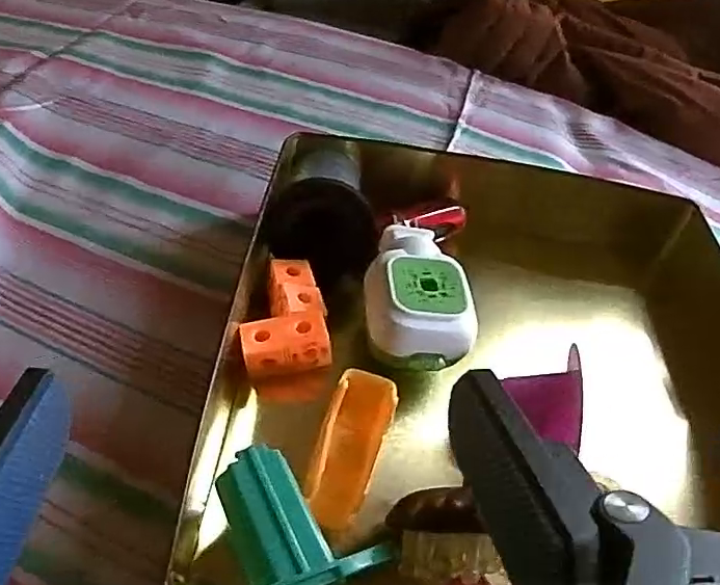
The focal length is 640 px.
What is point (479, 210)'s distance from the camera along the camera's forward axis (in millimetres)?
402

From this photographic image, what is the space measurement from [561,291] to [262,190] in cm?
20.3

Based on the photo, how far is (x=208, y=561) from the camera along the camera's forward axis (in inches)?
9.54

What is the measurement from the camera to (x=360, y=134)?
0.471 m

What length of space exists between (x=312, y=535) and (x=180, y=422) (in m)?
0.100

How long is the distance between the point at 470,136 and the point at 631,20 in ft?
1.321

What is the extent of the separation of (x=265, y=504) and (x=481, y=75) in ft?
1.554

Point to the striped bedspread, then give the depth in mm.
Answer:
[22,162], 389 mm

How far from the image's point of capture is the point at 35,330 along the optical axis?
11.82 inches

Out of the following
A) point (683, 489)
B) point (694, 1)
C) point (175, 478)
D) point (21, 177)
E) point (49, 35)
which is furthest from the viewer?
point (694, 1)

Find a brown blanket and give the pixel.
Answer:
(665, 68)

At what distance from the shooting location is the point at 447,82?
547mm

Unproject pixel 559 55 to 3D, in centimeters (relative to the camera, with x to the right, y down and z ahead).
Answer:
(19.8, -21.9, 56.4)

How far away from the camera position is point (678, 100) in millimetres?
535

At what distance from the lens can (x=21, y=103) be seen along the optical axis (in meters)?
0.431

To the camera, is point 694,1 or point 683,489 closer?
point 683,489

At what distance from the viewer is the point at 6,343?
29.1 centimetres

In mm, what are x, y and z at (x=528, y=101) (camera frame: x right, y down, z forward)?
(158, -169, 553)

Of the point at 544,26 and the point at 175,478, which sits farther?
the point at 544,26
